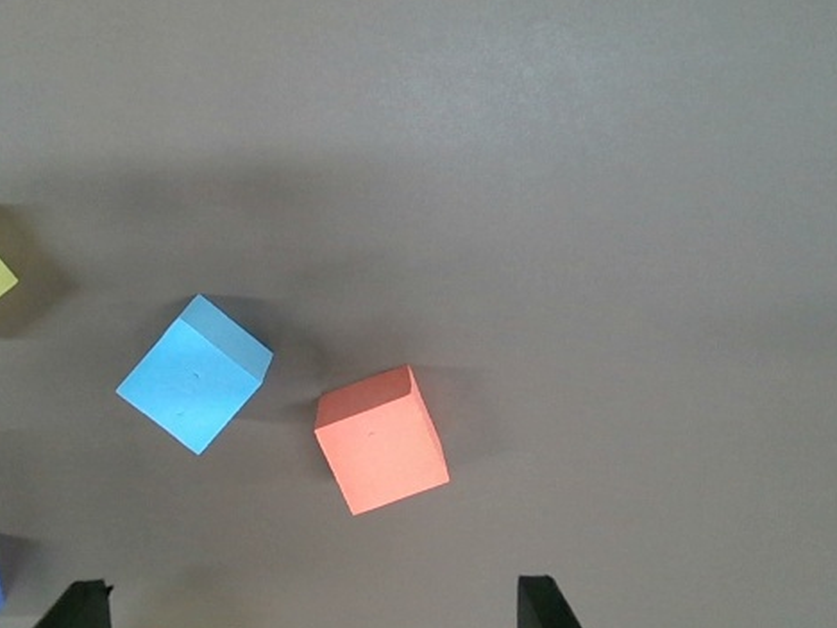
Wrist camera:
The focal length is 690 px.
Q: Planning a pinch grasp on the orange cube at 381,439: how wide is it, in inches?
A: 2.6
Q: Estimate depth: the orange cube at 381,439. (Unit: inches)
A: 15.9
